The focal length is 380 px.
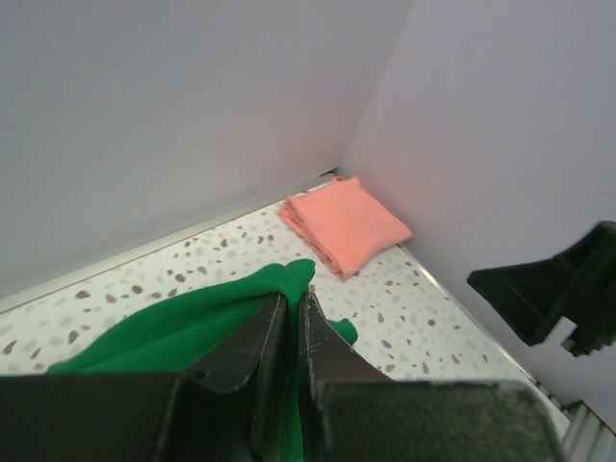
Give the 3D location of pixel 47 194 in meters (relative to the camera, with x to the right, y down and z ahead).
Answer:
(-0.346, -0.051, 0.482)

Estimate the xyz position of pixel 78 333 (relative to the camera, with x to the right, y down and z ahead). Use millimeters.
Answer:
(-346, 146, 545)

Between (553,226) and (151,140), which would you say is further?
(553,226)

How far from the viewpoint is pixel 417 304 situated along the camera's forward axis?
77.6cm

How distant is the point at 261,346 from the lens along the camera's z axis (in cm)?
8.9

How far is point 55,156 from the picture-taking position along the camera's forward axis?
451 millimetres

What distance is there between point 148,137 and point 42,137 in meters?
0.128

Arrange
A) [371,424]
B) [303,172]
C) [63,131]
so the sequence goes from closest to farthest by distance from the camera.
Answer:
[371,424] → [63,131] → [303,172]

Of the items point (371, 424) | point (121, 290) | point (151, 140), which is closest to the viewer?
point (371, 424)

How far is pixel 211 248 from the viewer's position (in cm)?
70.9

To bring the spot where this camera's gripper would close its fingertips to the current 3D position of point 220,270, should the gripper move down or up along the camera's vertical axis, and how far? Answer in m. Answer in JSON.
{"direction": "down", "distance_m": 0.043}

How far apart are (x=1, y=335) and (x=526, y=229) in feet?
2.839

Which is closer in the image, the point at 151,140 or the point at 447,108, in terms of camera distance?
the point at 151,140

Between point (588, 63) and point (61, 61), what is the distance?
0.693 metres

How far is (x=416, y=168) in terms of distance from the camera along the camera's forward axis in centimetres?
82.3

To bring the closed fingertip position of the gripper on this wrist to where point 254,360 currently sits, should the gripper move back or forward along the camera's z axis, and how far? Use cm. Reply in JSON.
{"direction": "back", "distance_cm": 6.9}

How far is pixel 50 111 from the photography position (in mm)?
410

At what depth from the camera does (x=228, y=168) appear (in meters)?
0.690

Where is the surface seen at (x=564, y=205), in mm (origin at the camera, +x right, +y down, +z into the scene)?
(431, -49, 639)

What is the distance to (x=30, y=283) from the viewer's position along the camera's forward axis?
1.853 feet

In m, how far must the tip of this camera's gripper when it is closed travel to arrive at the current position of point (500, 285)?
0.228

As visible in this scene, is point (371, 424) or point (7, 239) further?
point (7, 239)

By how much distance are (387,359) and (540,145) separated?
1.497 feet

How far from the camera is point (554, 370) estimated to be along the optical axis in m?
0.751

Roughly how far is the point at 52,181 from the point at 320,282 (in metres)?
0.464

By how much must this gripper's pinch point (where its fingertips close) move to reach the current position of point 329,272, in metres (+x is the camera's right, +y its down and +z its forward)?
(0.039, 0.054, 0.609)

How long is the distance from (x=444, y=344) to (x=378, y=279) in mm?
178
